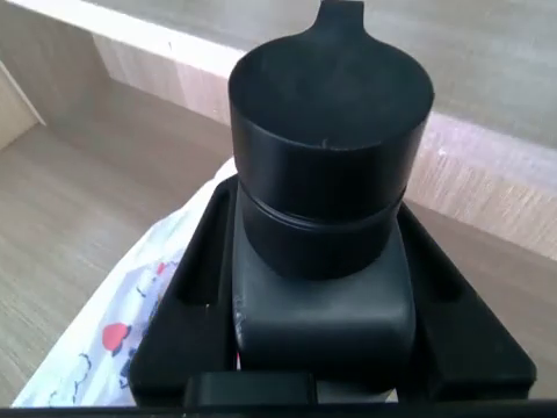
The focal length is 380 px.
distance from camera to point 5,73? Reply in plain English.
=> The distance between the lens and point 5,73 is 21.2 in.
What's the distance from my viewpoint to point 188,149? Reply in plain English.
=> From the look of it, point 188,149 is 21.9 in from the camera.
Point 544,346 is how far from point 114,296? Reply in plain English.
=> The distance from point 114,296 to point 544,346 is 16.7 in.
